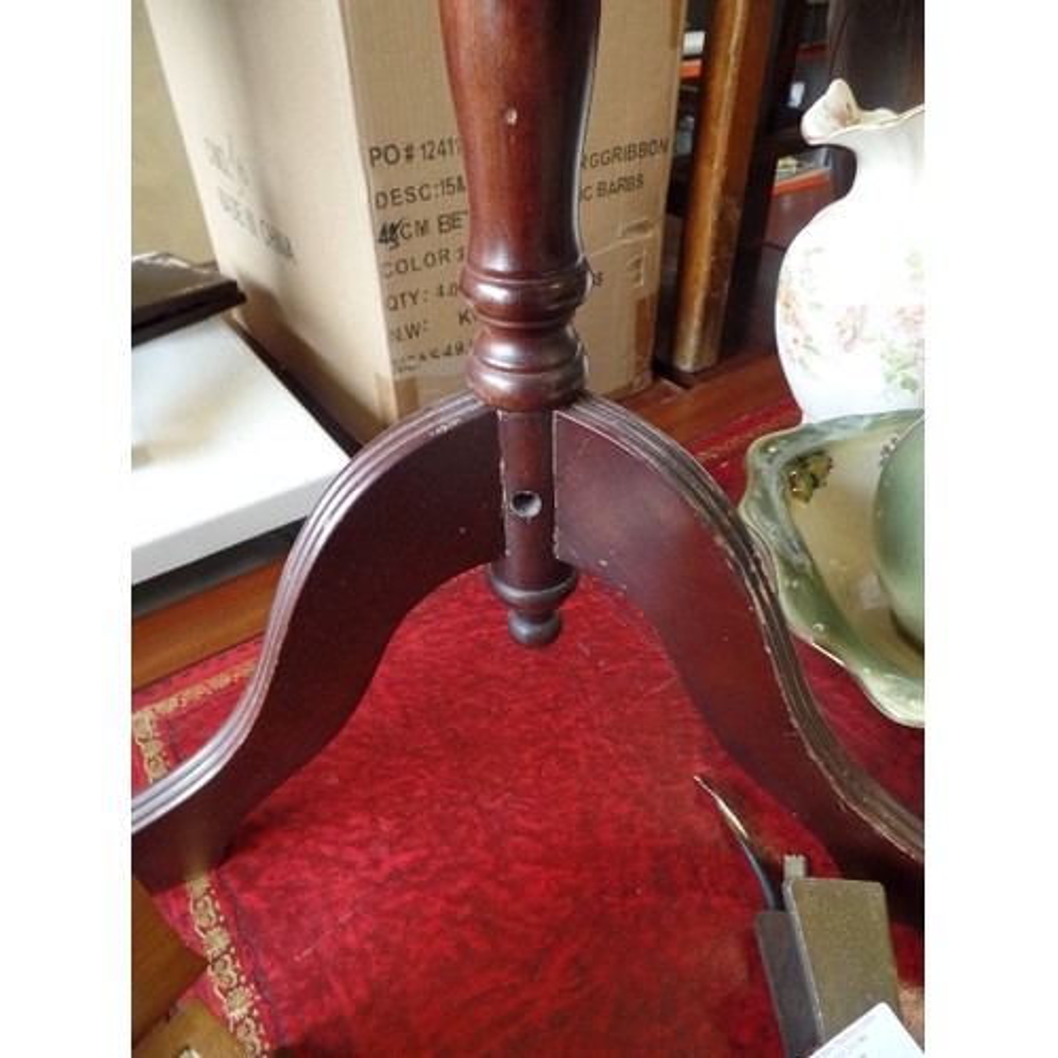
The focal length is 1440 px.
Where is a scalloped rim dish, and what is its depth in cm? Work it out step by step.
Position in the image: (836, 551)
Edges: (803, 424), (887, 716)
Apparent span = √((887 − 803)² + (716 − 424)²) = 304 px
Physical span ≈ 22.0 cm
Distance from the camera = focal length × physical span ÷ apparent span = 1440 × 22.0 ÷ 304 = 104.2 cm
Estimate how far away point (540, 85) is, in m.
0.757
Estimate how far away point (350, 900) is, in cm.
99.4
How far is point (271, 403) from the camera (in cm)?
135.0
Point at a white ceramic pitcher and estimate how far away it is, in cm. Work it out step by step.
Position in the image: (860, 271)
Edges: (847, 411), (872, 111)
Apparent span = √((872 − 847)² + (411 − 111)²) = 301 px
Physical span ≈ 23.7 cm
Distance from the camera = focal length × physical span ÷ apparent span = 1440 × 23.7 ÷ 301 = 113.4 cm
